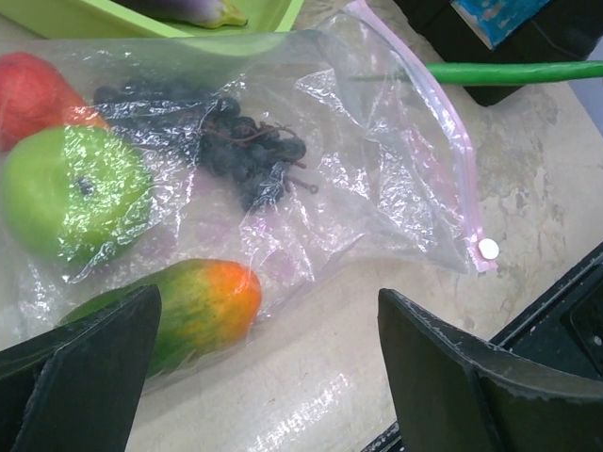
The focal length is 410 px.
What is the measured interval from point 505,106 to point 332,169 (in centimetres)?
33.0

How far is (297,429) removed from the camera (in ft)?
0.90

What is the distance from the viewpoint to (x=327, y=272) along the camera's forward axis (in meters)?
0.33

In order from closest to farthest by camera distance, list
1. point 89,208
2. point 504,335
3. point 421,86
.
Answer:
point 89,208, point 421,86, point 504,335

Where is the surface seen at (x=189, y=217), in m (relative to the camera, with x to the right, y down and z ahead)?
(-0.081, -0.006, 0.291)

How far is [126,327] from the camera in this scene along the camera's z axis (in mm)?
114

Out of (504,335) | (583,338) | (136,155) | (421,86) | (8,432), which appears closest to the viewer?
(8,432)

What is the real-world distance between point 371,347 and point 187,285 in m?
0.17

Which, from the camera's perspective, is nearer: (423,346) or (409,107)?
(423,346)

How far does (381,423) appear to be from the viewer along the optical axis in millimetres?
304

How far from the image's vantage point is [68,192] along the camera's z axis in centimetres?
19.6

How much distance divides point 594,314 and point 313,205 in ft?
1.13

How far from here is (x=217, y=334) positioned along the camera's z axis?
0.22 metres

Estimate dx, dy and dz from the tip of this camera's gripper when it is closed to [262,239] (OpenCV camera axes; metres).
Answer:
(-0.018, -0.015, 0.161)

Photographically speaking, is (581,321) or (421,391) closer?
(421,391)

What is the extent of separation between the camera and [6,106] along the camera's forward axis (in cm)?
21.2

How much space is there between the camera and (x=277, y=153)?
0.32 meters

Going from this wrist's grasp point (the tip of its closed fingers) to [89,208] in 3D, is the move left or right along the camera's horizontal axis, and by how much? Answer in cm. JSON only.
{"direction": "left", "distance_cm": 9.3}

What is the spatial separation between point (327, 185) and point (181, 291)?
167mm

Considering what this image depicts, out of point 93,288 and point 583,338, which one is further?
point 583,338

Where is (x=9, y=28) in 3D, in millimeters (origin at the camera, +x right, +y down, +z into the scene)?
(-207, -140, 278)

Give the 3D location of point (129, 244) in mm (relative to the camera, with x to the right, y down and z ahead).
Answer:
(-92, 10, 214)

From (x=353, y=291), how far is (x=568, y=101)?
0.52m

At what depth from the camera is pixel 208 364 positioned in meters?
0.26

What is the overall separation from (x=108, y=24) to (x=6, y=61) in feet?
0.20

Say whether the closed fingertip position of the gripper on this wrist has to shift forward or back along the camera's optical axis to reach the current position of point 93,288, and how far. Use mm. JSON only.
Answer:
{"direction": "forward", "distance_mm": 60}

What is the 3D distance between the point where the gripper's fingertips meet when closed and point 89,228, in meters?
0.11
